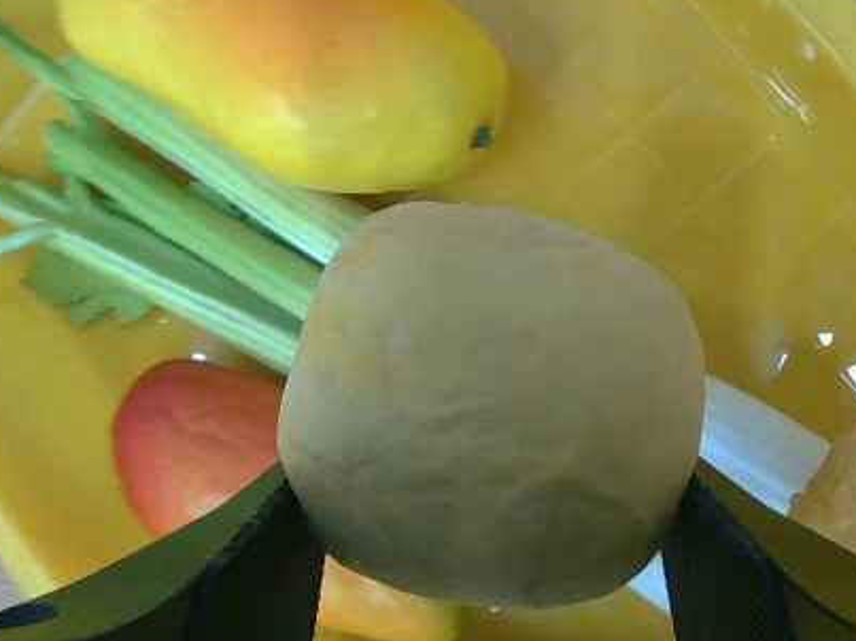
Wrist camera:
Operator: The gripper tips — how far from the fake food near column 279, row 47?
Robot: 11.4 centimetres
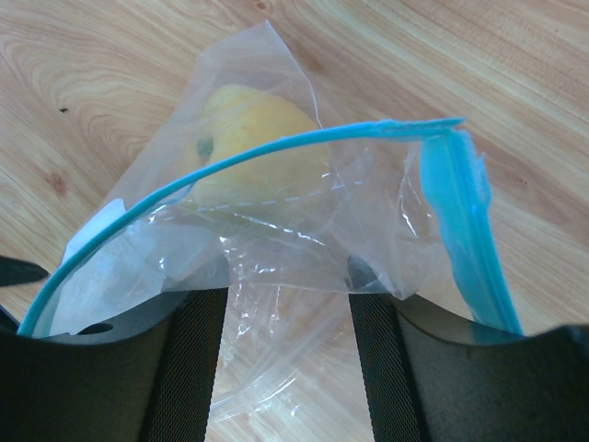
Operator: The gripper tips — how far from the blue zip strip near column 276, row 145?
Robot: 5.3 centimetres
